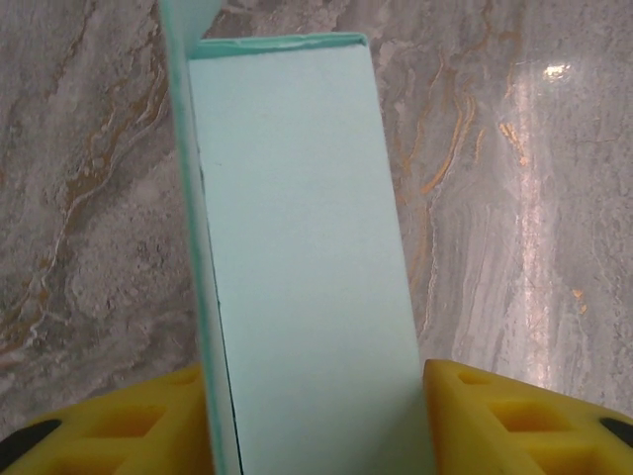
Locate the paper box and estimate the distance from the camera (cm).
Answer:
(297, 228), 7.8 cm

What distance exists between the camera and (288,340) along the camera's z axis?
76 millimetres

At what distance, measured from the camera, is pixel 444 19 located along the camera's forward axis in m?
0.188

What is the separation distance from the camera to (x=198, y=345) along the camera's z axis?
0.183 m

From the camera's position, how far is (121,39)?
0.626 feet

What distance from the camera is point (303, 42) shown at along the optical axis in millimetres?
81

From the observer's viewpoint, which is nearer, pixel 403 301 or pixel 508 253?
pixel 403 301

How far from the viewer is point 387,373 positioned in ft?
0.256

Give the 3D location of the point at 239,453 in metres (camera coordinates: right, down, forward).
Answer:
(-0.015, 0.040, 0.072)

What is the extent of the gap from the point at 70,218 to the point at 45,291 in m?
0.037

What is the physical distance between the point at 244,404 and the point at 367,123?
0.201 ft

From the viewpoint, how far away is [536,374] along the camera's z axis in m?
0.179

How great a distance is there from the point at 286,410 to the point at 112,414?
3.1cm

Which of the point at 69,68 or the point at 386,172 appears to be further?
the point at 69,68

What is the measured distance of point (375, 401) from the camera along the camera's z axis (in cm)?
7.7

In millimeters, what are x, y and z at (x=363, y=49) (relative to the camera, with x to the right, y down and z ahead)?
(9, -40, 83)
